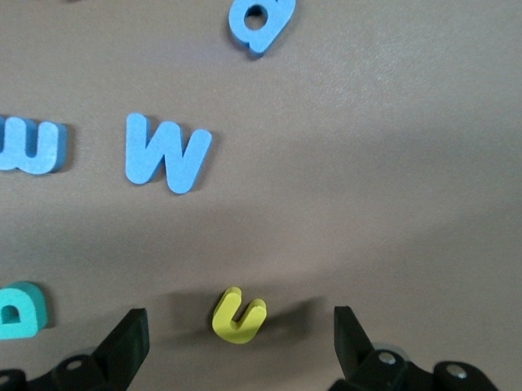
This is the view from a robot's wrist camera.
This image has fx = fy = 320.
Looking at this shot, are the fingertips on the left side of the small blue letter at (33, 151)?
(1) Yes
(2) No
(2) No
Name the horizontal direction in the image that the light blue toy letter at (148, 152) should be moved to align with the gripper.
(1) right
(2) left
(1) right
